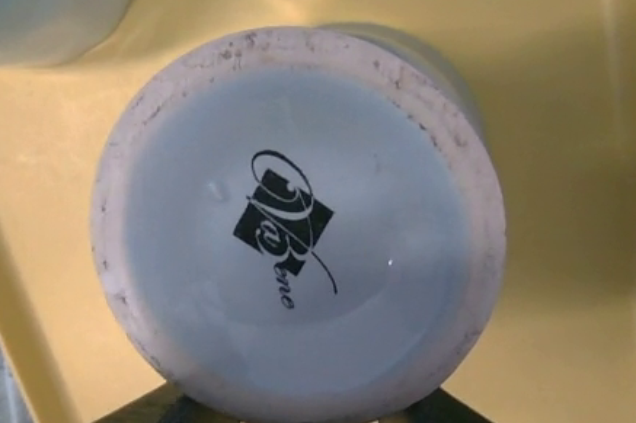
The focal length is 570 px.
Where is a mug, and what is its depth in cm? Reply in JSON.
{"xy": [299, 210], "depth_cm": 9.1}
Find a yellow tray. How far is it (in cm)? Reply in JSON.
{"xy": [547, 23], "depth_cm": 16.0}
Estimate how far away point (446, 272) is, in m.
0.089
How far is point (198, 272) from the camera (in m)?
0.095
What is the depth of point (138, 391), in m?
0.213
